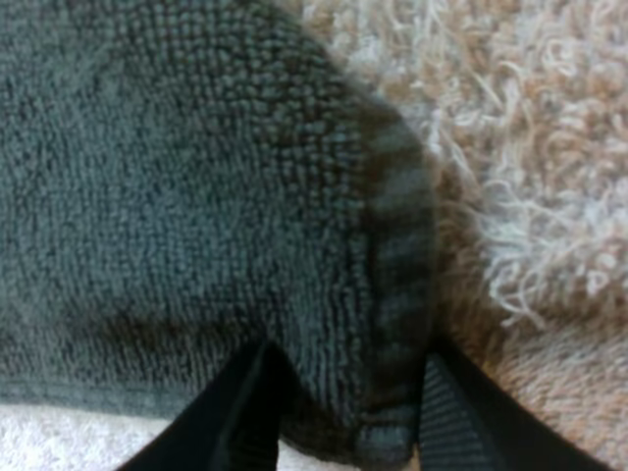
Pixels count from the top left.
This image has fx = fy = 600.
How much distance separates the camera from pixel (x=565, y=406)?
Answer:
Roughly 11.8 cm.
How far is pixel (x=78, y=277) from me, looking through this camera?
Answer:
The depth is 13.4 cm.
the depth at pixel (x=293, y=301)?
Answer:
I'd say 12.0 cm.
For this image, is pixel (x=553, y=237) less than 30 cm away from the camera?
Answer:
yes
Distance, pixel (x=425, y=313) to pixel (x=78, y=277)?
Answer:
I'd say 7.6 cm.
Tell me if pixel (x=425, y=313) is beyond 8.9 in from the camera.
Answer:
no
